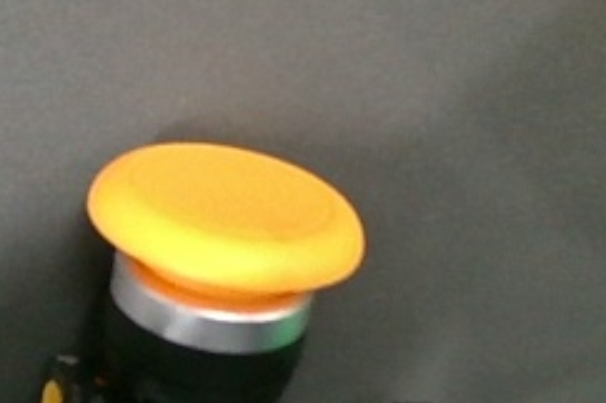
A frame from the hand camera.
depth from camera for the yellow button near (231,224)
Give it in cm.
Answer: The depth is 13.5 centimetres.
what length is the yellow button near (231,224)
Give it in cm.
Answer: My estimate is 4.0 centimetres.
